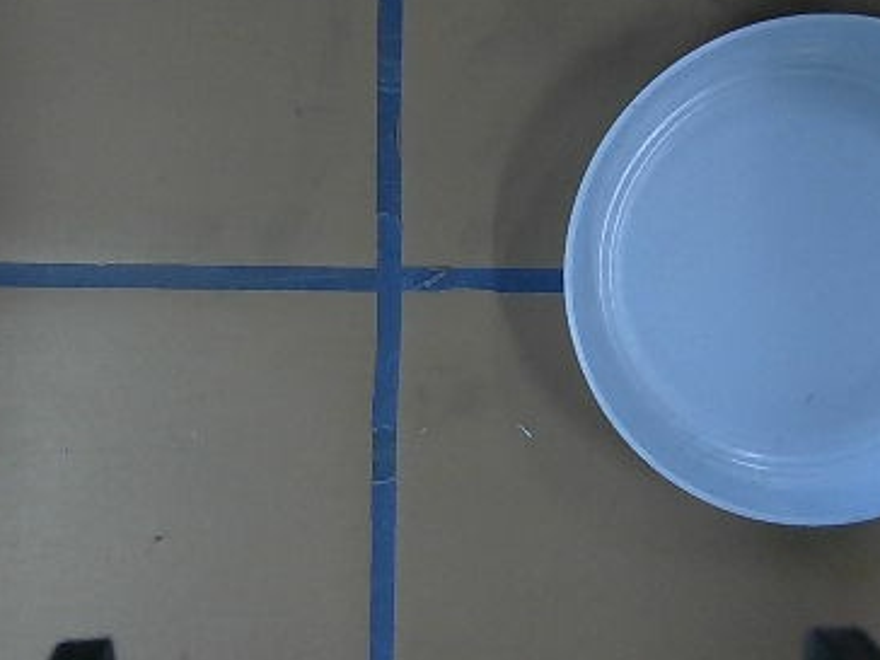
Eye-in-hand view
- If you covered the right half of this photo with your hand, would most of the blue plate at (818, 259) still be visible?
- no
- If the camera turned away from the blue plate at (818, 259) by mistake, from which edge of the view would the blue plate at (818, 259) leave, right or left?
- right
